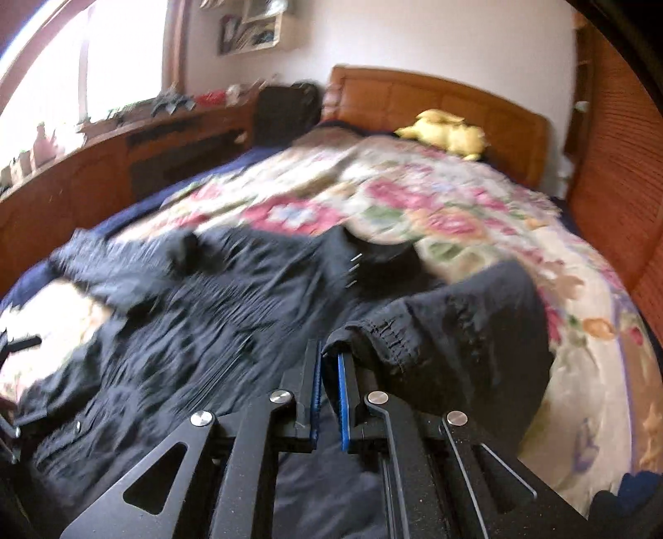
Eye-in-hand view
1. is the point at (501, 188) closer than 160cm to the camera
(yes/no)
Yes.
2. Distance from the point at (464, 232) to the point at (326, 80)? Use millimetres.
About 1517mm.
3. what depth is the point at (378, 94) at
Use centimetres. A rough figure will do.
129cm from the camera.
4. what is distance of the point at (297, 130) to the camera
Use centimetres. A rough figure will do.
The camera is 114cm from the point at (297, 130).
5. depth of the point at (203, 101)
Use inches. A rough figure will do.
43in, roughly.
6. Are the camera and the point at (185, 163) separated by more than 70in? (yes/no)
No.
